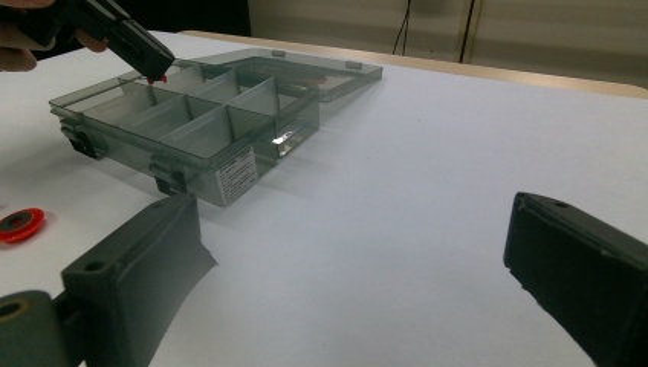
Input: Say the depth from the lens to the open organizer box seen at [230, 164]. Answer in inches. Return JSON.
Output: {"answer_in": 8.3}
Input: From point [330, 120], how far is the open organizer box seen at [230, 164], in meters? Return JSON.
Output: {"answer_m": 0.133}
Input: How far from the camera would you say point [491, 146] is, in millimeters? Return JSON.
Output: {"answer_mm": 269}
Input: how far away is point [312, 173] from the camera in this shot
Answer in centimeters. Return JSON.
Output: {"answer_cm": 25.0}
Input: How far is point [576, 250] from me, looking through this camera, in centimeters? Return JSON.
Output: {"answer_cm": 6.7}
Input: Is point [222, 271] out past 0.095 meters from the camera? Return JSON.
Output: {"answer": true}
